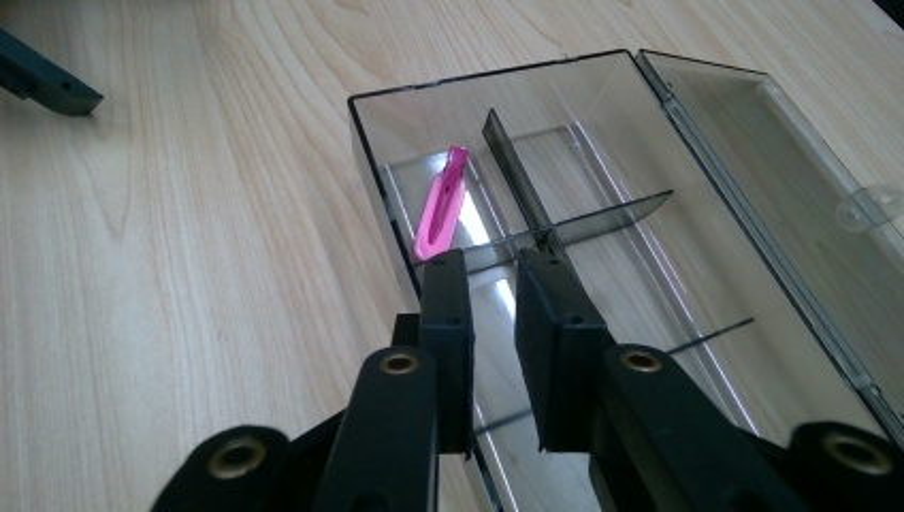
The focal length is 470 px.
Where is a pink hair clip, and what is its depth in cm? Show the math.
Location: (444, 201)
Edges: (426, 198), (459, 208)
Size in pixels = √((459 − 426)² + (208 − 198)²) = 34 px
True size ≈ 1.5 cm
Distance = focal length × true size ÷ size in pixels = 470 × 1.5 ÷ 34 = 20.7 cm
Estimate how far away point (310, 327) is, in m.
0.175
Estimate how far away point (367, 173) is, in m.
0.165
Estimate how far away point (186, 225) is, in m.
0.185
